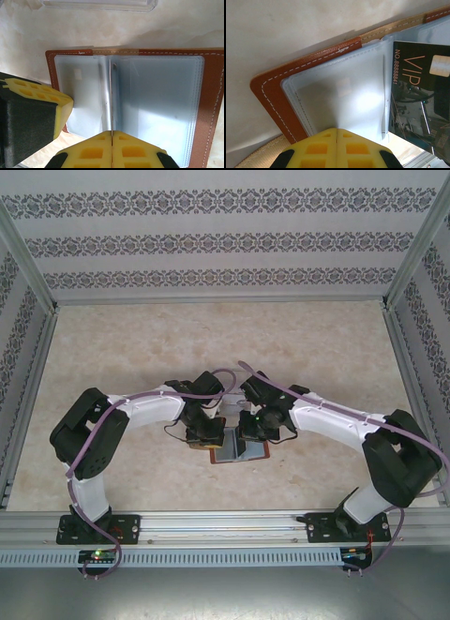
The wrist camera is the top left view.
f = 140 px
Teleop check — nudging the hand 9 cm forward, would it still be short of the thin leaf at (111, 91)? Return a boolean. False
